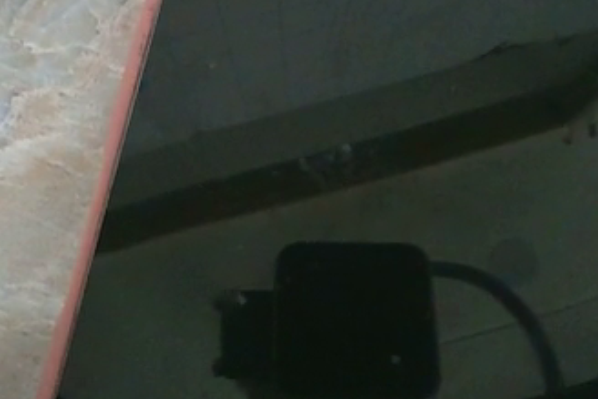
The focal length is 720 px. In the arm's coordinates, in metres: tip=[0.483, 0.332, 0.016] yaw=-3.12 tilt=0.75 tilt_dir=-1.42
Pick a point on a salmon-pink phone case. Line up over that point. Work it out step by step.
Salmon-pink phone case: at (139, 208)
Where the gripper would land: (277, 359)
Offset right in the picture ≈ -0.020 m
Offset up in the picture ≈ 0.020 m
Picture right, in the arm's axes = (cos(yaw), sin(yaw)) = (cos(-3.12), sin(-3.12)) = (-1.000, -0.022)
Picture up, in the arm's axes = (-sin(yaw), cos(yaw)) = (0.022, -1.000)
Move = offset right · picture right + offset up · picture up = -0.020 · (-1.000, -0.022) + 0.020 · (0.022, -1.000) = (0.020, -0.020) m
Target = tip + move = (0.483, 0.332) + (0.020, -0.020) = (0.503, 0.312) m
Distance to move = √(0.020² + (-0.020)²) = 0.028 m
Already lined up (within 0.02 m)? 0.028 ≥ 0.02, so no
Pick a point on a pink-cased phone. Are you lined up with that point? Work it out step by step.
Pink-cased phone: at (356, 245)
Where the gripper would land: (277, 359)
Offset right in the picture ≈ 0.011 m
Offset up in the picture ≈ 0.016 m
Picture right, in the arm's axes = (cos(yaw), sin(yaw)) = (cos(-3.12), sin(-3.12)) = (-1.000, -0.022)
Picture up, in the arm's axes = (-sin(yaw), cos(yaw)) = (0.022, -1.000)
Move = offset right · picture right + offset up · picture up = 0.011 · (-1.000, -0.022) + 0.016 · (0.022, -1.000) = (-0.011, -0.016) m
Target = tip + move = (0.483, 0.332) + (-0.011, -0.016) = (0.472, 0.316) m
Distance to move = √((-0.011)² + (-0.016)²) = 0.019 m
Lined up (within 0.02 m)? 0.019 < 0.02, so yes
